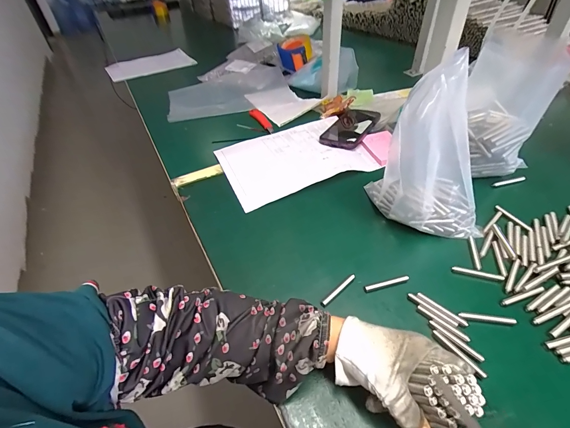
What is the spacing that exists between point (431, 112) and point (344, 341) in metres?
0.272

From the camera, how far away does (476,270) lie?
39.4 cm

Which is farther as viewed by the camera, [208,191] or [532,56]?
[532,56]

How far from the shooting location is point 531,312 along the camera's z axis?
1.158ft

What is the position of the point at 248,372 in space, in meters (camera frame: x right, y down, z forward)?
(-0.035, 0.151, 0.294)

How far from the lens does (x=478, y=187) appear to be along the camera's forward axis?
55.5cm

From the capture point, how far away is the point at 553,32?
0.611 m

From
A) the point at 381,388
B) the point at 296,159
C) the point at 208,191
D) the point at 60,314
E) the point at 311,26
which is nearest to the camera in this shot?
the point at 60,314

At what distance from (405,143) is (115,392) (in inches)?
15.85

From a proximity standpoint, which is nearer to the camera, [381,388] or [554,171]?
[381,388]

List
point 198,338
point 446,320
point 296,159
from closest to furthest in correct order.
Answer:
point 198,338, point 446,320, point 296,159

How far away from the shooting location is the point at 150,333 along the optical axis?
0.891 ft

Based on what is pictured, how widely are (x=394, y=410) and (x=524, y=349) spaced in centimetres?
18.2

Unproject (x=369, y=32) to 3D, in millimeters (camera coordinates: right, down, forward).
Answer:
(378, -806, 1376)

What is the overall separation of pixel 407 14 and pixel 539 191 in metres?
0.795

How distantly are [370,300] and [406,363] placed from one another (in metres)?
0.121

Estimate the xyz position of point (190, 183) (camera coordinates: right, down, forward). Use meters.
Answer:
(-0.174, -0.056, 0.571)

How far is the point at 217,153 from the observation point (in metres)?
0.654

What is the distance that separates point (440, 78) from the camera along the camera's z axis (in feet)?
1.145

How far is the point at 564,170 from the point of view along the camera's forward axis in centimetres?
72.7

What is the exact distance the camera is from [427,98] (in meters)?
0.358

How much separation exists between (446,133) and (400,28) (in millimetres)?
1039

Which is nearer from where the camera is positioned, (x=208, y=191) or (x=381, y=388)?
(x=381, y=388)
